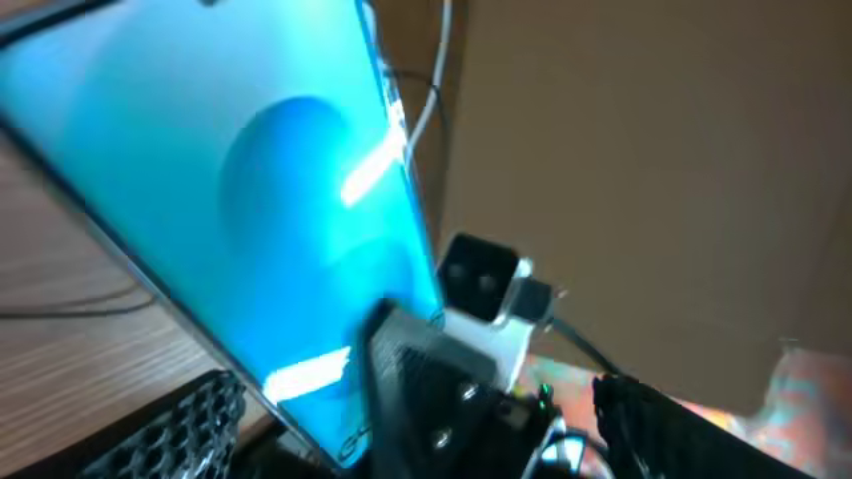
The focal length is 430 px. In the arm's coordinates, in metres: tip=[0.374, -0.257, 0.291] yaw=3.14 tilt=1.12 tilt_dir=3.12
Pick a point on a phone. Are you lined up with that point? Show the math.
Phone: at (228, 200)
Going straight down, the gripper lands at: (293, 343)
Error right in the image ≈ -0.007 m
Error up in the image ≈ 0.041 m
Image right, in the arm's axes = (cos(yaw), sin(yaw)) = (cos(3.14), sin(3.14)) = (-1.000, 0.002)
Image up, in the arm's axes = (-sin(yaw), cos(yaw)) = (-0.002, -1.000)
Move = error right * image right + error up * image up = -0.007 * (-1.000, 0.002) + 0.041 * (-0.002, -1.000) = (0.007, -0.041) m
Goal = tip + move = (0.374, -0.257) + (0.007, -0.041) = (0.381, -0.298) m
Length of the move = sqrt(0.007^2 + (-0.041)^2) = 0.042 m
Lined up (within 0.02 m)? 0.042 >= 0.02, so no
